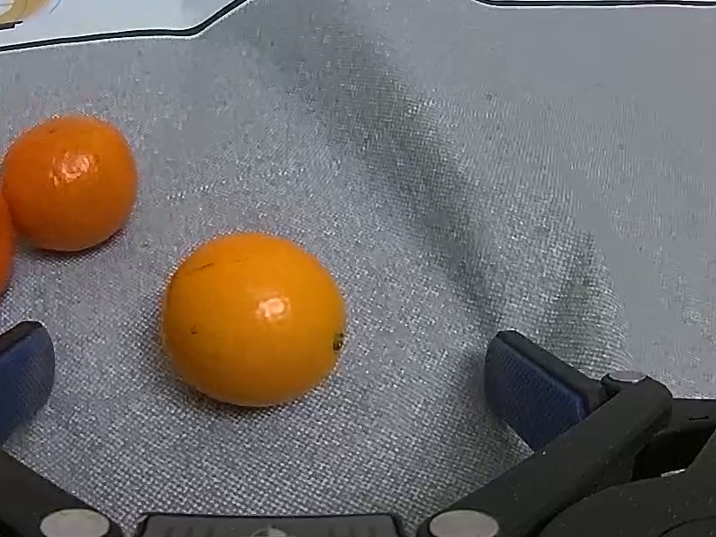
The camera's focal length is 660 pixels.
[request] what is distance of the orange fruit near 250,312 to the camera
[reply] In camera coordinates, the orange fruit near 250,312 has a depth of 125 mm.
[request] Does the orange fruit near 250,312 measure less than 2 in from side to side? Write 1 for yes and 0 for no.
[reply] 1
